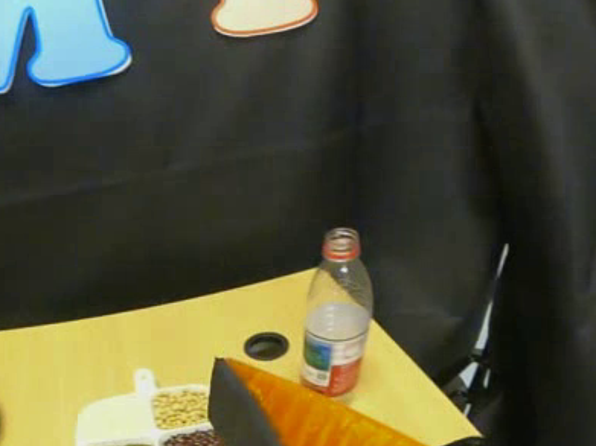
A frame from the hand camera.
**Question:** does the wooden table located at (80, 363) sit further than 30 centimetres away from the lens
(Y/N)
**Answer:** Y

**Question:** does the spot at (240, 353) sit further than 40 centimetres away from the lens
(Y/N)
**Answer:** Y

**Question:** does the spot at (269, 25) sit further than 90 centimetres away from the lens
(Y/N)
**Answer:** N

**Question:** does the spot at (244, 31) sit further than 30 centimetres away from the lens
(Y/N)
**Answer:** Y

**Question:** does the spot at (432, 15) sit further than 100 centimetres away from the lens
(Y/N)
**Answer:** N

